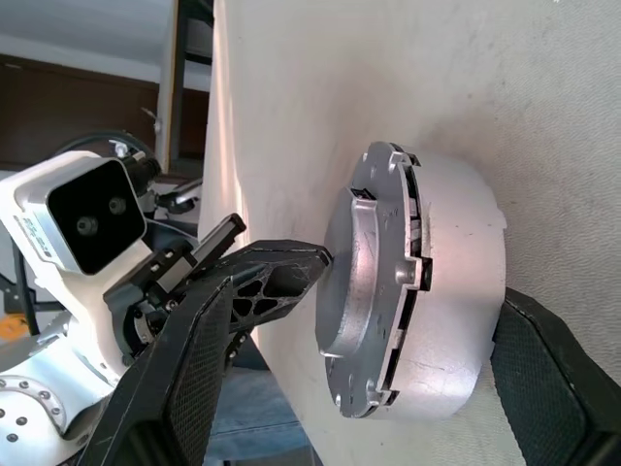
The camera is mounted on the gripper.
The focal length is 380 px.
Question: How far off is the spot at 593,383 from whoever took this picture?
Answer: 64mm

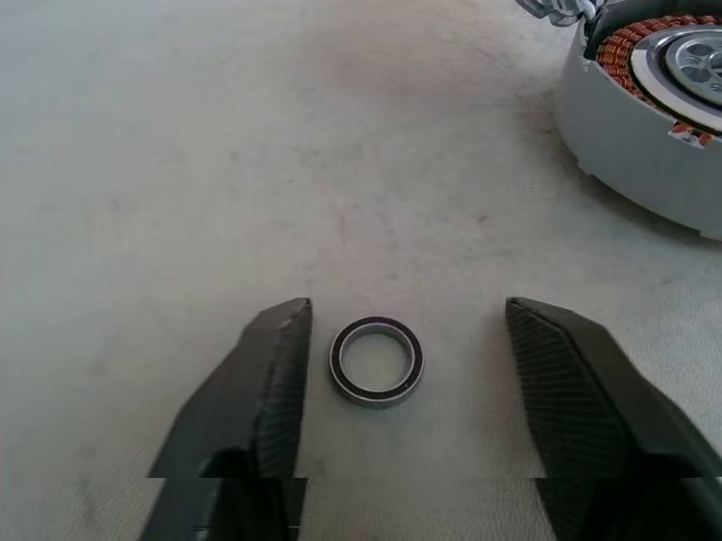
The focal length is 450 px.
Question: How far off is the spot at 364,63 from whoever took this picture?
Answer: 168mm

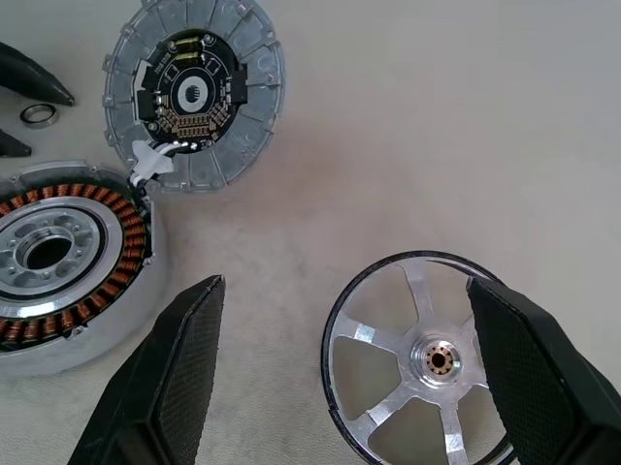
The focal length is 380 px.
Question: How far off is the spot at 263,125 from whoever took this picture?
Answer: 154mm

